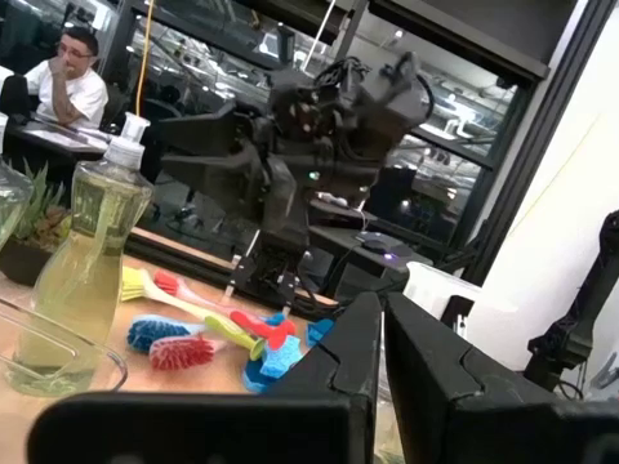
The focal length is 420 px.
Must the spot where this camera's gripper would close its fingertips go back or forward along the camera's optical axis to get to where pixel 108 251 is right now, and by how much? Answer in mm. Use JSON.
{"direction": "forward", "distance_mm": 222}

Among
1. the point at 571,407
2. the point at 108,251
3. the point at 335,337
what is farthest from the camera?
the point at 108,251

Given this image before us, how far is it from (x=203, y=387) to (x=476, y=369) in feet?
1.469

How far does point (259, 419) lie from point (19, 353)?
1.305 ft

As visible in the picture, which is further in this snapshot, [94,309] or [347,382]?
[94,309]

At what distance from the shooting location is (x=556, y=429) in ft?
0.117

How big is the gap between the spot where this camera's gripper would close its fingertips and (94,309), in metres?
0.301

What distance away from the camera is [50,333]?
1.109 feet

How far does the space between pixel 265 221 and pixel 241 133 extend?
0.122m

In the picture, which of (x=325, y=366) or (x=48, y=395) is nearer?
(x=325, y=366)

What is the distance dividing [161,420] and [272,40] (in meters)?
3.281

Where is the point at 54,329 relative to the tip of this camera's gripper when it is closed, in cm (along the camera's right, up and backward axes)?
(-21.7, -5.7, -22.9)

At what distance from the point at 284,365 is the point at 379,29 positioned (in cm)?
259.1

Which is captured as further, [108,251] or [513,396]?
[108,251]

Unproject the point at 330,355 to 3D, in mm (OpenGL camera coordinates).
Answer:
(4, -21, -70)

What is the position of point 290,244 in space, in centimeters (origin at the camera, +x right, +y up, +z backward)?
(-3.4, -2.3, -77.9)

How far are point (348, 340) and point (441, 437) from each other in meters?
0.023

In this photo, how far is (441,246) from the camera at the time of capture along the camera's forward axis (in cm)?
304.3

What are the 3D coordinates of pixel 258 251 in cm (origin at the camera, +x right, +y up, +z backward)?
(-9.5, -3.8, -79.1)

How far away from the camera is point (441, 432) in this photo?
0.197 ft

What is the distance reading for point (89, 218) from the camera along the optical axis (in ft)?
1.032

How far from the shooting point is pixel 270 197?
1.128ft

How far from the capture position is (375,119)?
36.5 cm

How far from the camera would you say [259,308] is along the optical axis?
0.765 metres

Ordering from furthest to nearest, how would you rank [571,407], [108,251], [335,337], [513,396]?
[108,251]
[335,337]
[513,396]
[571,407]

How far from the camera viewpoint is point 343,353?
0.070 metres
